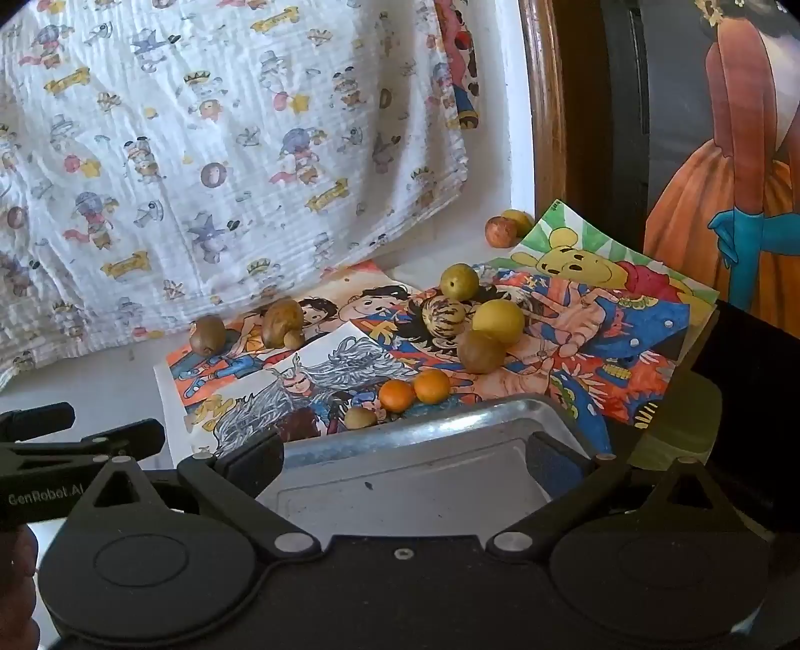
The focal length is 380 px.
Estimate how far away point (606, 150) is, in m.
0.677
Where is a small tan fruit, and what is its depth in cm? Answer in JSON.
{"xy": [360, 418], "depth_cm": 34.6}
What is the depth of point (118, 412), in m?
0.450
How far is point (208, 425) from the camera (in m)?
0.355
